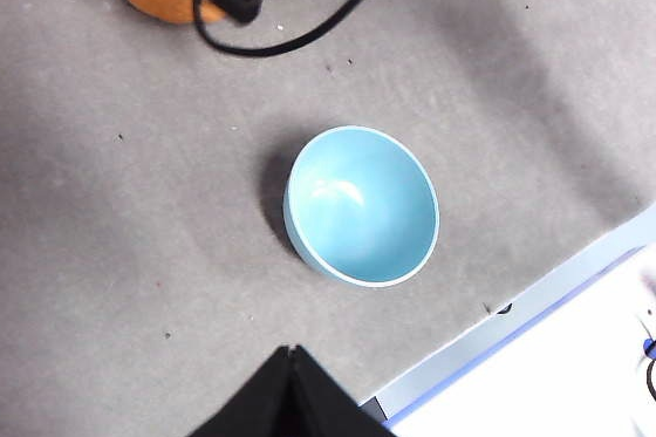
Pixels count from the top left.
Find the empty bowl. Give the pixel, then the depth in centimetres. If something is missing from the image, reply skip.
column 362, row 204, 42.9 centimeters

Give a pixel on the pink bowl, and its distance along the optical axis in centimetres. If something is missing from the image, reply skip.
skip

